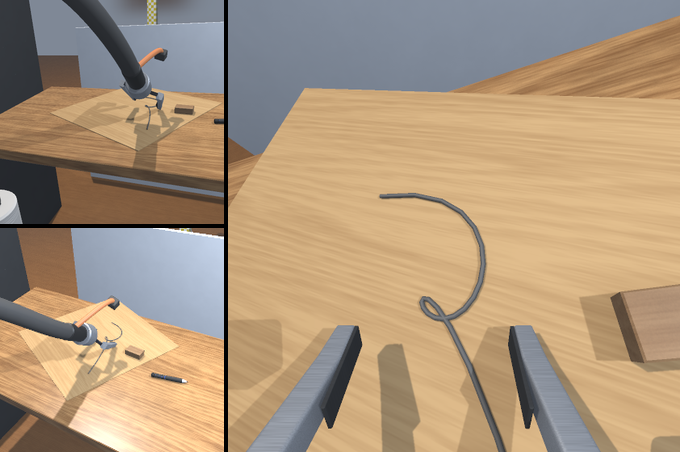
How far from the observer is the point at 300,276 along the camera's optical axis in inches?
7.51

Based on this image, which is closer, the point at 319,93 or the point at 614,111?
the point at 614,111

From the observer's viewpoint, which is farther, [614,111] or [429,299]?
[614,111]

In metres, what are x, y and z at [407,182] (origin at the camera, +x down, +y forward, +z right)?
(-0.032, 0.200, -0.034)

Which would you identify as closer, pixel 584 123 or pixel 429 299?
pixel 429 299

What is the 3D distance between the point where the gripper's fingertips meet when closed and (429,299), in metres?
0.026

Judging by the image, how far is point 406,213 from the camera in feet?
0.622

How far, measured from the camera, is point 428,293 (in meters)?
0.163

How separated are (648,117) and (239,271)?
11.98 inches

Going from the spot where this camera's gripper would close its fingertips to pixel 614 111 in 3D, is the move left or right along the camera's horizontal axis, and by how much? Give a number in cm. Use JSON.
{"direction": "right", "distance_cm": 11.6}

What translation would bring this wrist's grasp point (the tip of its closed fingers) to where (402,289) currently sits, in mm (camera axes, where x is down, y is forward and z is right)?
(-15, 33, -22)

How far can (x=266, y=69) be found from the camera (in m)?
0.475

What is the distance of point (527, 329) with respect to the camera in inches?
5.11

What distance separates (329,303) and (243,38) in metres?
0.495

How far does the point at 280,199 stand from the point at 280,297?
3.31 inches

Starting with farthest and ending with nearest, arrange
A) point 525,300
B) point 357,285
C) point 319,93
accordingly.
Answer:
1. point 319,93
2. point 357,285
3. point 525,300

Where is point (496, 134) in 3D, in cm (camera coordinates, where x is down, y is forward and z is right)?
(-6.6, 19.8, 3.1)

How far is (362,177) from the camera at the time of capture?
21.3 centimetres

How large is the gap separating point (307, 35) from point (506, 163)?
45.5 cm

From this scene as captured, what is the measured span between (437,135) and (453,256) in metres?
0.099

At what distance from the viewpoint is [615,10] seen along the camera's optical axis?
47.7 centimetres

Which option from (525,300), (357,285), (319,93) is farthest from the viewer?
(319,93)

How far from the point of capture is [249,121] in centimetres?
56.2

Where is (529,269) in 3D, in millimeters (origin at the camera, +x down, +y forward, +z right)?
(24, 155, 43)

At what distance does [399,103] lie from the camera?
0.236 m

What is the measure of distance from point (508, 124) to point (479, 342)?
14.8 cm
